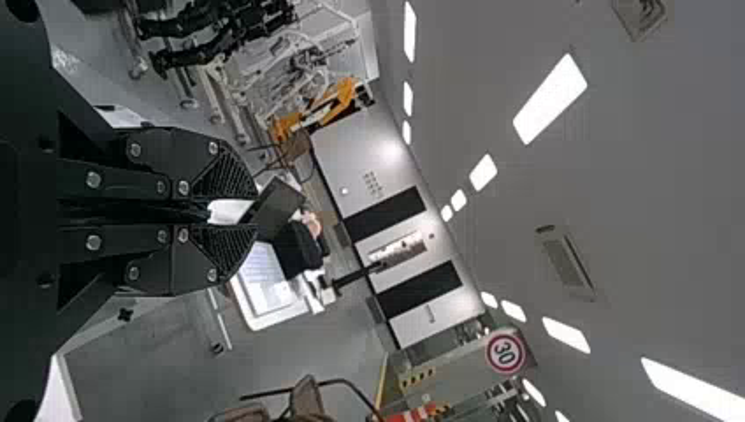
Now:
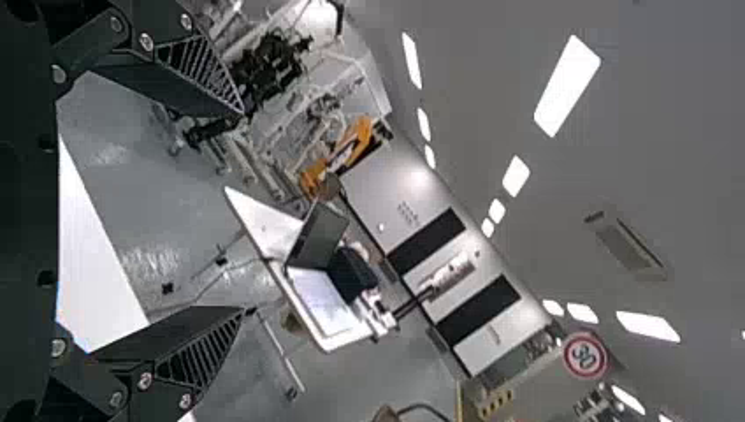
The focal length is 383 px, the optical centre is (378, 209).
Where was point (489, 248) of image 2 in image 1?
[443, 233]
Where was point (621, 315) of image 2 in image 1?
[546, 321]
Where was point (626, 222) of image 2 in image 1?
[572, 240]
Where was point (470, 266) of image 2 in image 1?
[422, 246]
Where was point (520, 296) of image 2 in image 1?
[462, 283]
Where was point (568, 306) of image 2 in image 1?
[502, 302]
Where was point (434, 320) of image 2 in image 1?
[377, 291]
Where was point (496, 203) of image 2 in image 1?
[459, 192]
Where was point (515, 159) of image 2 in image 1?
[487, 156]
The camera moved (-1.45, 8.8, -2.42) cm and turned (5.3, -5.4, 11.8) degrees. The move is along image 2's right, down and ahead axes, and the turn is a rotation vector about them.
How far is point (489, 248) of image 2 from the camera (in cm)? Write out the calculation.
Match in image 1: (443, 233)
Lens distortion: small
With the camera's turn undone = (443, 233) rotated by (-5.3, 5.4, -11.8) degrees = (489, 251)
Disparity in y = 251 - 248 = 3 px, too small to triangulate
Depth ≈ 927.5 cm
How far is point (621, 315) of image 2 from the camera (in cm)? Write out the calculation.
Match in image 1: (546, 321)
Lens distortion: small
With the camera's turn undone = (546, 321) rotated by (-5.3, 5.4, -11.8) degrees = (622, 323)
Disparity in y = 323 - 315 = 8 px, too small to triangulate
Depth ≈ 509.5 cm
